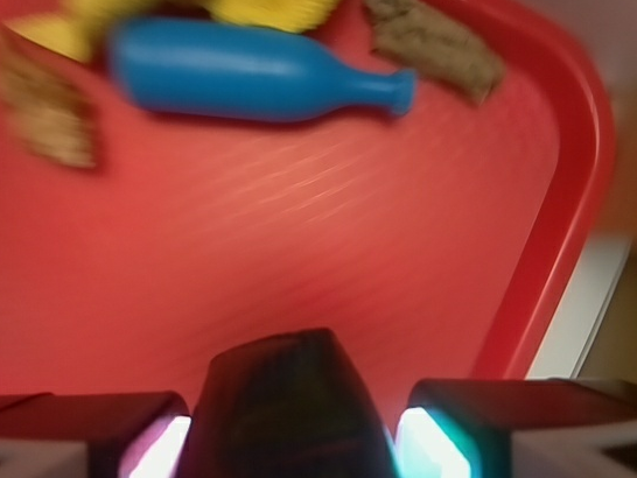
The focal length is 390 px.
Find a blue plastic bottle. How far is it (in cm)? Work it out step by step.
Location: (193, 67)
Opposite edges: (257, 118), (265, 29)
Span in the image = sqrt((265 - 257)^2 + (118 - 29)^2) = 89 px
True span: about 3.2 cm
Distance from the camera = focal length * true span / span in the image = 390 * 3.2 / 89 = 14.0 cm
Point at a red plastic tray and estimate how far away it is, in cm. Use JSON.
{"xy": [424, 233], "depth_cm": 17.8}
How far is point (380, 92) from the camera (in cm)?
14.6
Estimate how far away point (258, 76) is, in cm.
14.1
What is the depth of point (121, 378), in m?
0.182
